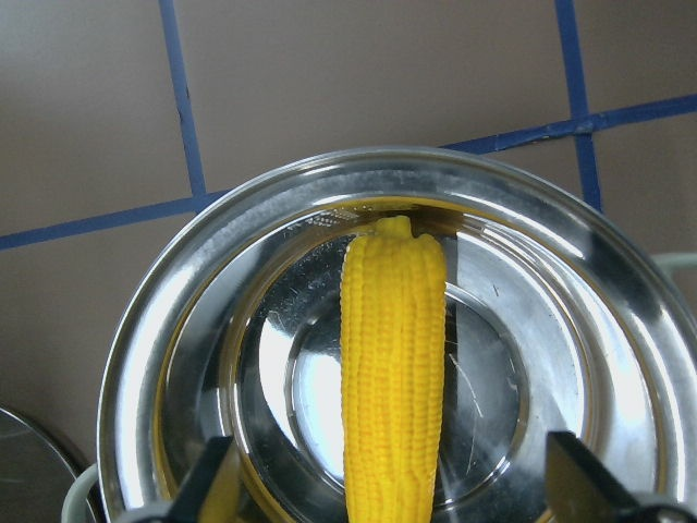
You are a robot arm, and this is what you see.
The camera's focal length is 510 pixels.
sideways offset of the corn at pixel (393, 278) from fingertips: Right: 0.6 cm
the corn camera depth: 22.3 cm
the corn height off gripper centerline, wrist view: Up: 4.4 cm
